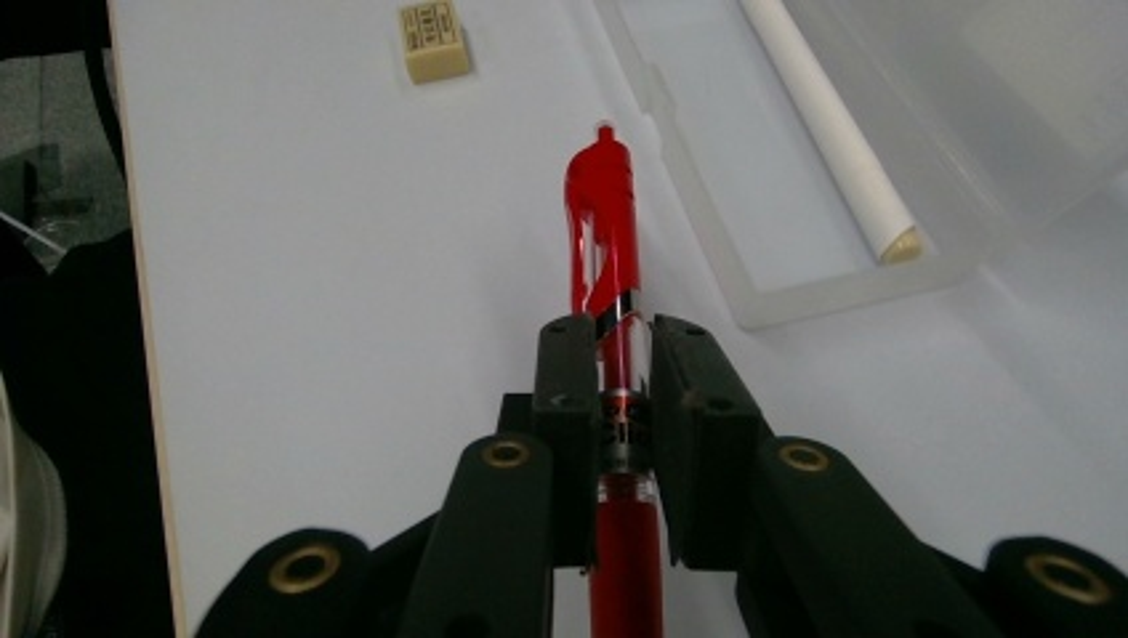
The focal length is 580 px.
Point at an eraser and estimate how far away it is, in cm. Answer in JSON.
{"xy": [437, 57], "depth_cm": 21.5}
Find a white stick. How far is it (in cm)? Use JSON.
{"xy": [881, 216], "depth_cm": 16.4}
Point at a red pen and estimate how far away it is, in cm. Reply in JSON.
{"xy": [623, 583], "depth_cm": 8.4}
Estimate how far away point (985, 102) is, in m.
0.16
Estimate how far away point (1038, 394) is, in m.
0.15
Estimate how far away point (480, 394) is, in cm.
15.5
